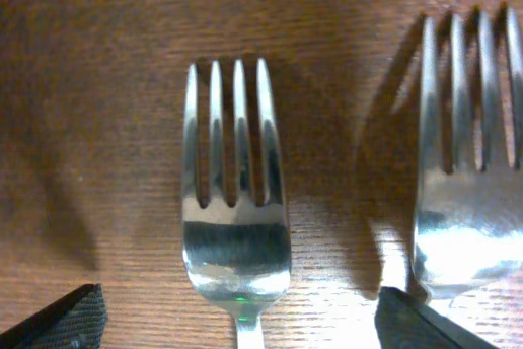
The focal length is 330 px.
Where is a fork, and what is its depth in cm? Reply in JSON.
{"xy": [236, 254], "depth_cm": 8.0}
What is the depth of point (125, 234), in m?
0.100
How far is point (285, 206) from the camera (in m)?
0.081
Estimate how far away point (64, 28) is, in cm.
8.0
